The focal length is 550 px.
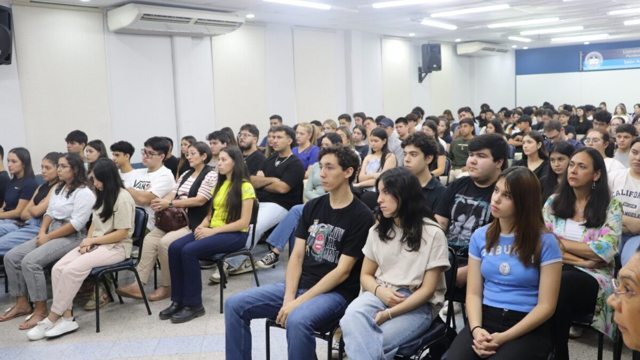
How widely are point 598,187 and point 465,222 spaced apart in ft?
2.36

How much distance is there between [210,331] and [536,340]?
225cm

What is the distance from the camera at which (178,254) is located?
396 cm

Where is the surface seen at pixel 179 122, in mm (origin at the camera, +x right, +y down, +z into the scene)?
(-2065, -838, 8148)

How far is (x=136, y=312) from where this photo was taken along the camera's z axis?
416cm

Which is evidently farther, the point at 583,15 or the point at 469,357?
the point at 583,15

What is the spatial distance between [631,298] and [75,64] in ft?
23.2

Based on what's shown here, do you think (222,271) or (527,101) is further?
(527,101)

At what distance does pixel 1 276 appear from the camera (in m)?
4.96

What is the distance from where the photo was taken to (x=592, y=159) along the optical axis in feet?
9.79

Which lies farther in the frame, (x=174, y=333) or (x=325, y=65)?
(x=325, y=65)

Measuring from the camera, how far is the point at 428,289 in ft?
7.95

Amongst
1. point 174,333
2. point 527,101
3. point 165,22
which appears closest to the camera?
point 174,333

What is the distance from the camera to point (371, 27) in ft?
34.8

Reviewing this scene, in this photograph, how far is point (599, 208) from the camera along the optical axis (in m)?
2.89

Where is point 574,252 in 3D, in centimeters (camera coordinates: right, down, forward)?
(131, 37, 285)

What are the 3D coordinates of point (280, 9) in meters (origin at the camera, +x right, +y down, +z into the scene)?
(-0.57, -2.47, 8.06)

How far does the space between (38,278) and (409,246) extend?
111 inches

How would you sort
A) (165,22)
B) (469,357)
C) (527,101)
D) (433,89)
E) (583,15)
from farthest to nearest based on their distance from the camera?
(527,101) > (433,89) > (583,15) > (165,22) > (469,357)

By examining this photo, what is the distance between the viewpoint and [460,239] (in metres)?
3.04

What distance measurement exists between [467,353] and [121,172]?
12.4 ft

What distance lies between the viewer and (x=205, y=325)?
3.83 meters

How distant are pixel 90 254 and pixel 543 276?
2998 mm
